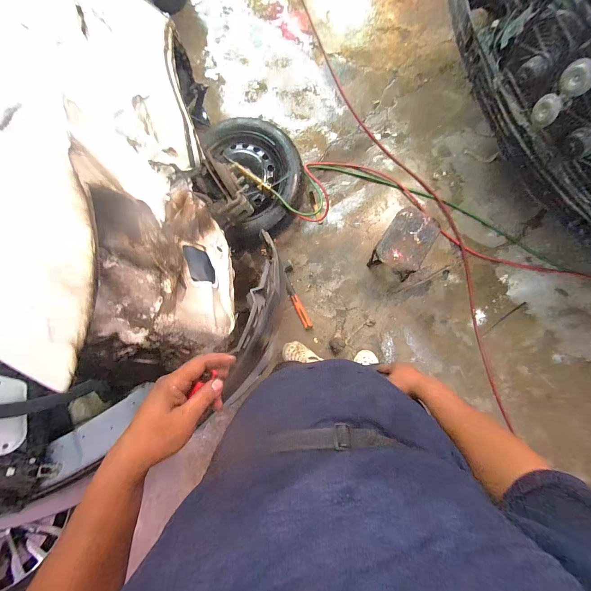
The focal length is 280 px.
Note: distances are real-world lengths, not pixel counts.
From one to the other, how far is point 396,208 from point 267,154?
697 millimetres

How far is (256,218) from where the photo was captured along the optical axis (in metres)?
1.400

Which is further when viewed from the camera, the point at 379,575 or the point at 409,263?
the point at 409,263

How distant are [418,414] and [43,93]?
2.112ft

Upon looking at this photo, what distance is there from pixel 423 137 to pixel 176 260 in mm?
1408

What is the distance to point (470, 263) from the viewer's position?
4.329 feet

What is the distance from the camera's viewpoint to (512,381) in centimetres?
125.2

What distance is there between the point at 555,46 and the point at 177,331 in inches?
51.70

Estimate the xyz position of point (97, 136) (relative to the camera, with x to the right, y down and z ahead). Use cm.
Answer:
(-37.5, -30.1, 52.7)

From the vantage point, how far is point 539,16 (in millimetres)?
845

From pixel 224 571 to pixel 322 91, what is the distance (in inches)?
72.56

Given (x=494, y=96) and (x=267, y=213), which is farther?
(x=267, y=213)

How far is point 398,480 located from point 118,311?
19.30 inches

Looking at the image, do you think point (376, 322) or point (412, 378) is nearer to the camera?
point (412, 378)

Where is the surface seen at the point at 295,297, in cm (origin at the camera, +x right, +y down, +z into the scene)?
(-0.1, 1.3, 140.9)

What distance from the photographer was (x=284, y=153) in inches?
54.23

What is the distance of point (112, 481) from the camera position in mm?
290

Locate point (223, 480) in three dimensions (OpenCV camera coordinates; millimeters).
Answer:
(-69, 175, 264)

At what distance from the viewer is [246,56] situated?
154.9 cm

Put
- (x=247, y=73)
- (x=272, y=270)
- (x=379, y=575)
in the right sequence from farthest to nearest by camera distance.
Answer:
1. (x=247, y=73)
2. (x=272, y=270)
3. (x=379, y=575)

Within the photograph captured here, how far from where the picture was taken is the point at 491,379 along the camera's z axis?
50.30 inches

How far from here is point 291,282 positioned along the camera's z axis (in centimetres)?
141.8

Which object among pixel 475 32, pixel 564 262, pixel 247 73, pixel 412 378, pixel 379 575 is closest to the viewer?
pixel 379 575
